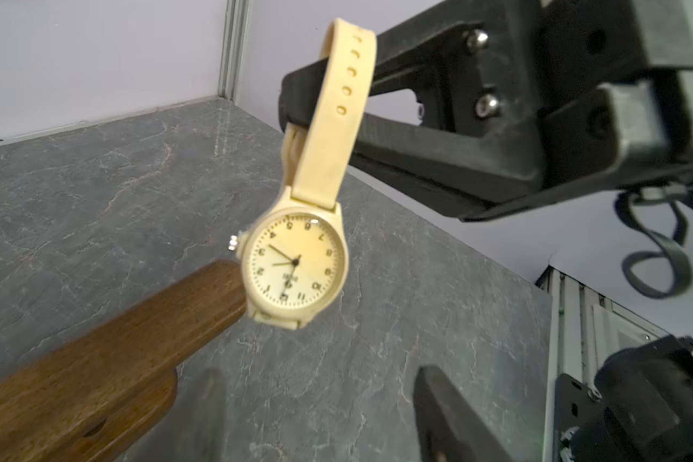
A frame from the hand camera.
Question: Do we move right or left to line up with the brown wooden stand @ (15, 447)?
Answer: Left, as far as I can tell.

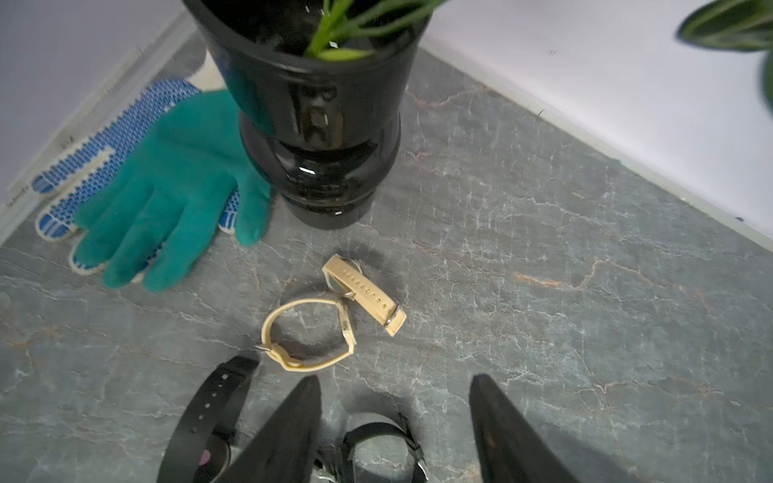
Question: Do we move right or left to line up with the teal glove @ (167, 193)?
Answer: Left, as far as I can tell.

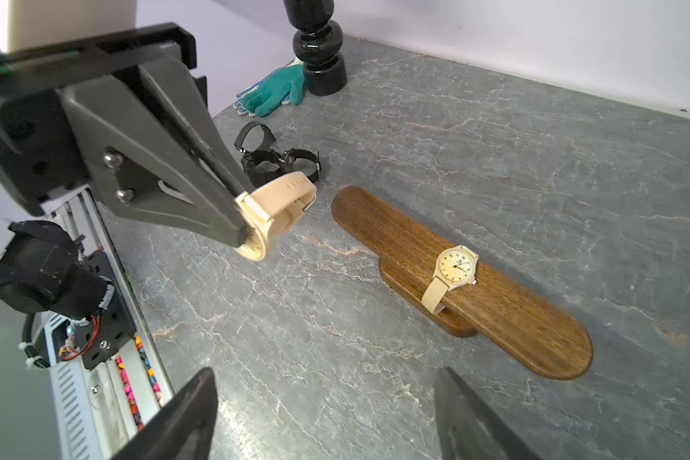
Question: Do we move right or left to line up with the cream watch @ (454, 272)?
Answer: Right, as far as I can tell.

